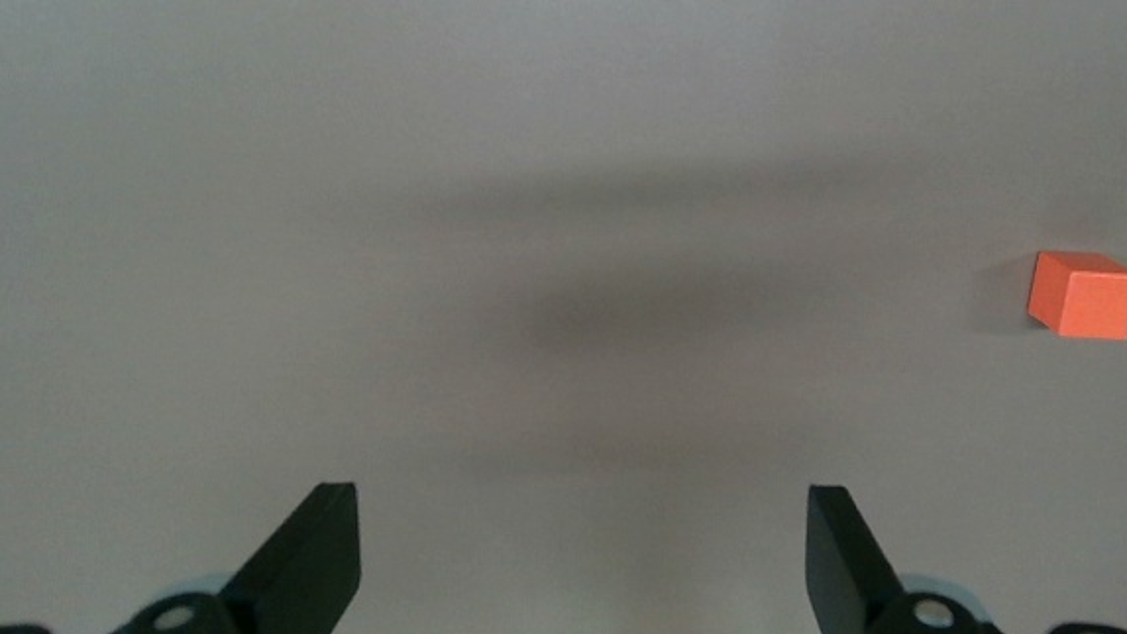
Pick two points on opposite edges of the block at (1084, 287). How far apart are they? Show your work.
Real span ≈ 6.1 cm
Edge pixels: (1082, 335), (1087, 253)
Span in pixels = √((1087 − 1082)² + (335 − 253)²) = 82 px
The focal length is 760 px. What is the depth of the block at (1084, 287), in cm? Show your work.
Depth = focal length × real span / span in pixels = 760 × 6.1 / 82 = 56.5 cm
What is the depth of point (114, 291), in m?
0.585
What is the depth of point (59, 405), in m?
0.610
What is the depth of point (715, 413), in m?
0.603
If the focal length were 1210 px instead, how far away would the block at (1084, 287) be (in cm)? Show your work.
Depth = focal length × real span / span in pixels = 1210 × 6.1 / 82 = 90.0 cm
